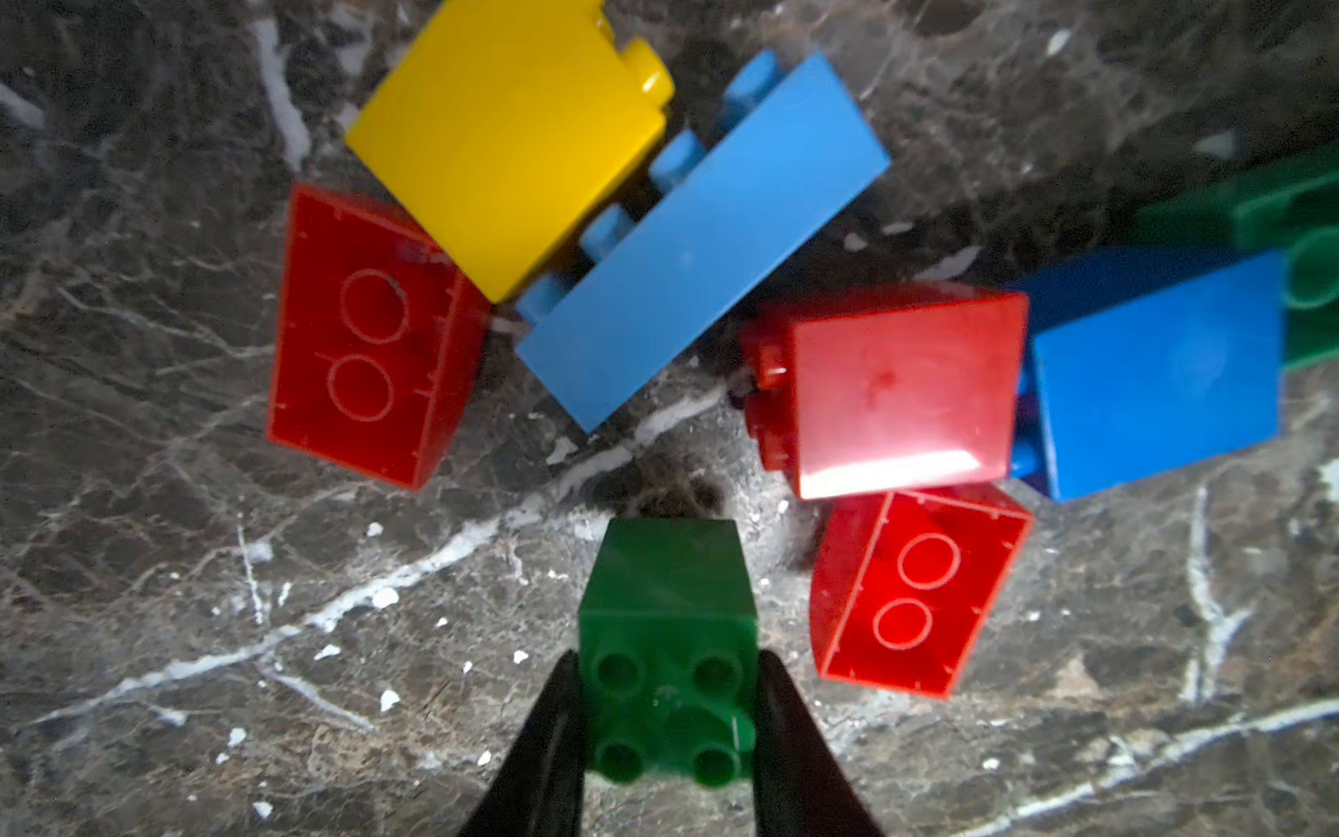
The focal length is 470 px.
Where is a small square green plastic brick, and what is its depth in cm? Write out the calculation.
Position in the image: (667, 602)
Opposite edges: (579, 653), (757, 653)
Apparent size = 757 - 579 = 178 px
Actual size ≈ 3.0 cm
Depth = focal length · actual size / apparent size = 470 · 3.0 / 178 = 7.9 cm
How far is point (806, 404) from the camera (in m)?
0.083
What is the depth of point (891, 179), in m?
0.101
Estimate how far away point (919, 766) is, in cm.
14.9
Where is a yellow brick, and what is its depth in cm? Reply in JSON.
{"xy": [513, 120], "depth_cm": 7.0}
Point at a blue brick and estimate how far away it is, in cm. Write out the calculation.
Position in the image: (750, 196)
Opposite edges: (533, 370), (845, 91)
Apparent size = √((845 - 533)² + (370 - 91)²) = 419 px
Actual size ≈ 6.3 cm
Depth = focal length · actual size / apparent size = 470 · 6.3 / 419 = 7.1 cm
